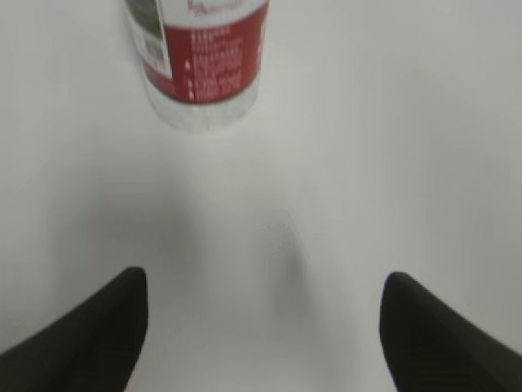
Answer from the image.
| the red label at pixel (214, 60) horizontal offset from tool tip | Left: 0.023 m. |
| lens-to-red label at pixel (214, 60) distance | 0.175 m. |
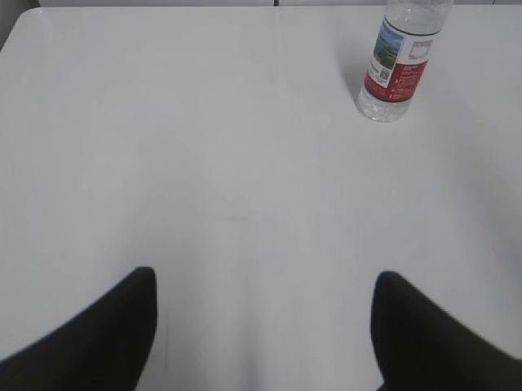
| the red label at pixel (404, 77) horizontal offset from tool tip | Right: 0.152 m. |
| lens-to-bottle at pixel (412, 24) distance | 0.400 m. |
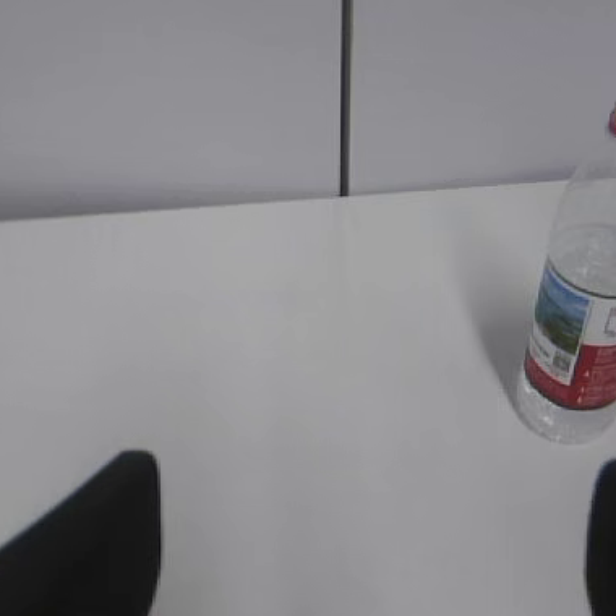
| the bottle at pixel (611, 231) horizontal offset from tool tip | Right: 0.119 m. |
| lens-to-bottle at pixel (611, 231) distance | 0.402 m. |
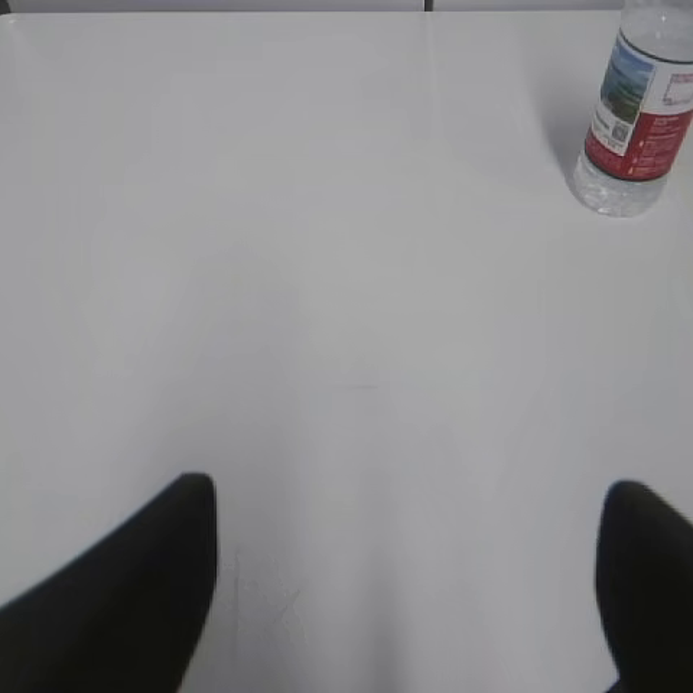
| the red label at pixel (656, 137) horizontal offset from tool tip | Right: 0.152 m. |
| lens-to-red label at pixel (656, 137) distance | 0.440 m. |
